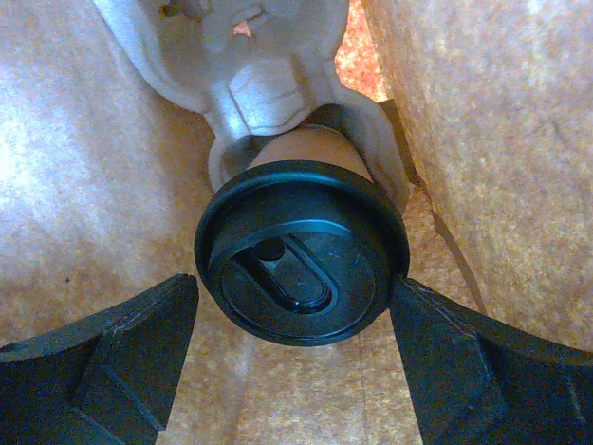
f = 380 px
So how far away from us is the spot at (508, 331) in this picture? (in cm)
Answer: ~8.6 centimeters
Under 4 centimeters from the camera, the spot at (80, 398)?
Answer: no
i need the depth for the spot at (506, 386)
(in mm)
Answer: ~68 millimeters
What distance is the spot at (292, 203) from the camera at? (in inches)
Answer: ~5.0 inches
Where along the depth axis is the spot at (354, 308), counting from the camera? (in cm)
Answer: ~14.4 centimeters
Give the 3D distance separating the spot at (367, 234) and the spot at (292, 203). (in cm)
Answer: ~2.8 centimeters
